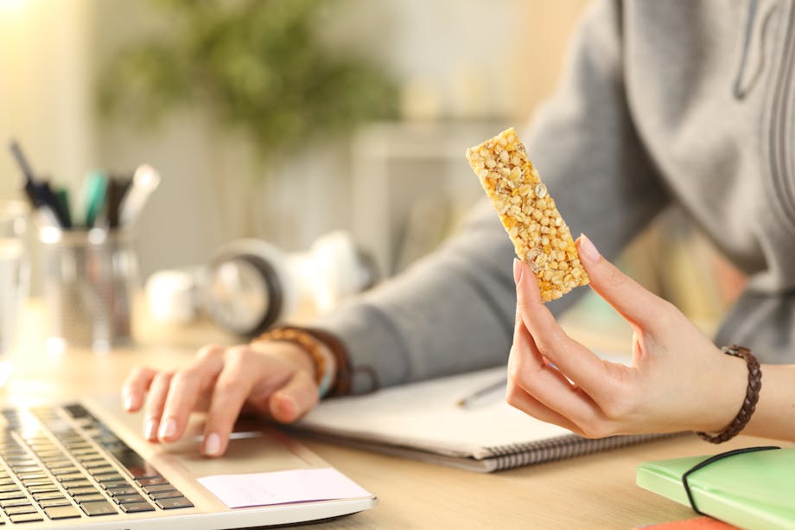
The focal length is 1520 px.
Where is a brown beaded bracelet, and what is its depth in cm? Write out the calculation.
Position in the image: (747, 400)
Opposite edges: (725, 441), (750, 350)
Apparent span = sqrt((750 - 725)^2 + (441 - 350)^2) = 94 px
Physical span: about 5.3 cm
Depth = focal length * physical span / apparent span = 1520 * 5.3 / 94 = 85.7 cm
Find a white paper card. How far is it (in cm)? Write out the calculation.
Position in the image: (282, 487)
Opposite edges: (206, 487), (366, 490)
Apparent span = sqrt((366 - 206)^2 + (490 - 487)^2) = 160 px
Physical span: about 9.1 cm
Depth = focal length * physical span / apparent span = 1520 * 9.1 / 160 = 86.5 cm
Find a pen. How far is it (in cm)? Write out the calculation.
Position in the image: (36, 189)
Opposite edges: (10, 141), (56, 226)
Apparent span = sqrt((56 - 10)^2 + (226 - 141)^2) = 97 px
Physical span: about 8.1 cm
Depth = focal length * physical span / apparent span = 1520 * 8.1 / 97 = 126.9 cm
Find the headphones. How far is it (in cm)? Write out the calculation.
Position in the image: (263, 283)
Opposite edges: (148, 302), (376, 267)
Apparent span = sqrt((376 - 148)^2 + (302 - 267)^2) = 231 px
Physical span: about 21.2 cm
Depth = focal length * physical span / apparent span = 1520 * 21.2 / 231 = 139.5 cm
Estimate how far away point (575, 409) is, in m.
0.82
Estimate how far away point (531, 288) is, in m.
0.81
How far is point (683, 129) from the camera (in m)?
1.19
